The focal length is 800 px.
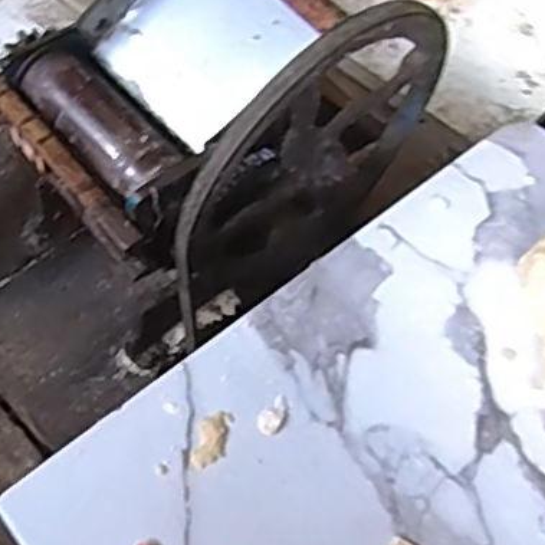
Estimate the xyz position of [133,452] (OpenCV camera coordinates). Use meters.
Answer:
(-0.081, 0.102, 0.466)

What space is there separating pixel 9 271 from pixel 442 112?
1.753 ft

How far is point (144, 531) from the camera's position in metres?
0.443

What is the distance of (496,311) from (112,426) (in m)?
0.264

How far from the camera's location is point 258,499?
46.7 centimetres

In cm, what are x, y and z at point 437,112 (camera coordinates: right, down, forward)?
(19.0, -19.0, 97.3)

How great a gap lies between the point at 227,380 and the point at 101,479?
0.097 m

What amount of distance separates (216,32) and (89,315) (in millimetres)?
298

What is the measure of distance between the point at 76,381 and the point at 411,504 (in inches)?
13.85

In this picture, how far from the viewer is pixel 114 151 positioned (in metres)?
0.573

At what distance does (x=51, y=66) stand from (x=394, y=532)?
0.402m

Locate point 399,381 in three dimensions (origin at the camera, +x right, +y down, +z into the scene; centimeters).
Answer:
(7.4, 6.5, 52.2)

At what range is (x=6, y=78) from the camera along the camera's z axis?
23.64 inches

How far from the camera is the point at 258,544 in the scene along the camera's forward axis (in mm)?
453

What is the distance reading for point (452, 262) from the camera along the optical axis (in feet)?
1.912

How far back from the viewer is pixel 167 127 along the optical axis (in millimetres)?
624

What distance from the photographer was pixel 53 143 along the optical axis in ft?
1.888

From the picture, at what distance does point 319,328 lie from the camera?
0.534 m
